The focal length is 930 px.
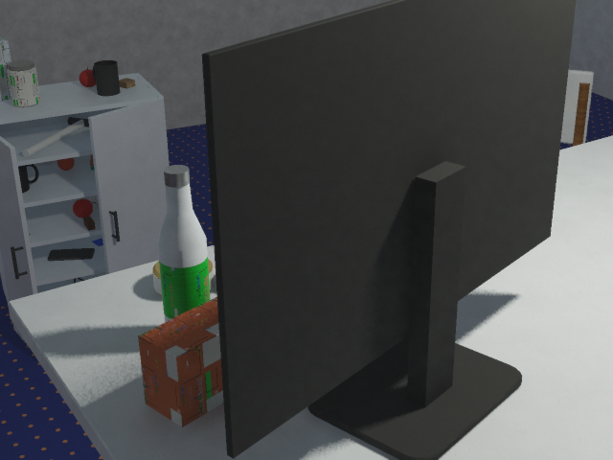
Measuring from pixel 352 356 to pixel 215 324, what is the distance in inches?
7.19

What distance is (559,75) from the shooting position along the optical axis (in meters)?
1.125

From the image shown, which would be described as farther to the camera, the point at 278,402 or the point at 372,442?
the point at 372,442

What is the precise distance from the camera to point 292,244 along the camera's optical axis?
81.1 centimetres

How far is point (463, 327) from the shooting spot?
1.206 m

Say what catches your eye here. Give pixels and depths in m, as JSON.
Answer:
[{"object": "monitor", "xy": [378, 210], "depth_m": 0.902}, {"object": "bottle", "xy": [181, 248], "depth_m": 1.108}]

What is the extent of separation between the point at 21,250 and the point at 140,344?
5.912ft

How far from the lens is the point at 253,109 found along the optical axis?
2.380 feet

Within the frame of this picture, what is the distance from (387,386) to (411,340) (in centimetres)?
8.6

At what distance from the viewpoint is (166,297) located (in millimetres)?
1146

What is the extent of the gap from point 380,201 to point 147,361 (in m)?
0.329

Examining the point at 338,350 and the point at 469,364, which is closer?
the point at 338,350

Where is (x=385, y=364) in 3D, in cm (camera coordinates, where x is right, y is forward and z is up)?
(9.4, 111.2, -16.1)

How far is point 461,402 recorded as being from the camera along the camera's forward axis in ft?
3.419

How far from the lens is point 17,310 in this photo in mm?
1258

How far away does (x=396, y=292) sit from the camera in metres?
0.969

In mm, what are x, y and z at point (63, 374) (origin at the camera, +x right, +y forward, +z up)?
(-295, 1118, -175)

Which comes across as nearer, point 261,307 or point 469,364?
point 261,307
